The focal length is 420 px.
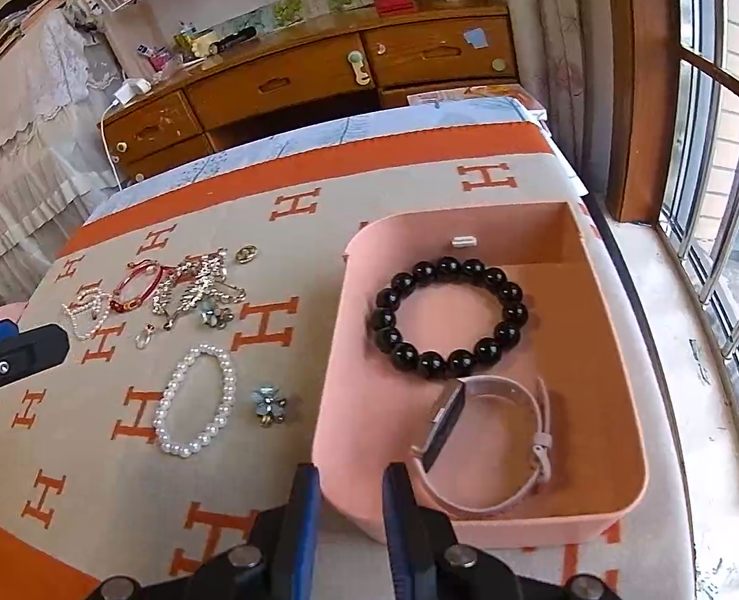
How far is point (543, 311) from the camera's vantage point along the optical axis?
23.2 cm

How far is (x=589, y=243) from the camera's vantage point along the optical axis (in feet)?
0.87

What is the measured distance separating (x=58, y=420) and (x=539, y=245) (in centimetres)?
39.2

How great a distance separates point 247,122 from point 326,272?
0.98m

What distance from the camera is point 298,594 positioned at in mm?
63

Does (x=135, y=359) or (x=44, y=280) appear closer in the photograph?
(x=135, y=359)

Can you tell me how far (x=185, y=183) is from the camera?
525 mm

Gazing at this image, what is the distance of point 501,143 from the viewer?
38.6 cm

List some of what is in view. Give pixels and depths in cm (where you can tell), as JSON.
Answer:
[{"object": "pearl bracelet", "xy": [166, 407]}, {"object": "black bead bracelet", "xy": [513, 312]}, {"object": "pink open box", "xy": [341, 387], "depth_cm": 18.7}, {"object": "pink strap", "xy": [485, 435], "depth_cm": 18.7}]

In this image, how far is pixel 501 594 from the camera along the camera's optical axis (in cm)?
5.8

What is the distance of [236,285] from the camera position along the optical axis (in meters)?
0.32

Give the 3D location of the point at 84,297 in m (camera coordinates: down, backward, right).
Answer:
(-0.014, -0.397, -0.319)

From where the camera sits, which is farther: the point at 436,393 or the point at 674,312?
the point at 674,312

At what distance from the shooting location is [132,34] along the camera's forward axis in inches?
43.80

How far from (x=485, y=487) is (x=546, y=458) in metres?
0.03

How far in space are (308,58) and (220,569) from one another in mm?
1069

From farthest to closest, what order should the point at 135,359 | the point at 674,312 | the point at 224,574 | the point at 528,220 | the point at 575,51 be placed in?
the point at 575,51 > the point at 674,312 > the point at 135,359 > the point at 528,220 > the point at 224,574

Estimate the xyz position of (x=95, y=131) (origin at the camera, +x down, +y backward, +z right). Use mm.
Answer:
(-617, -1132, -906)
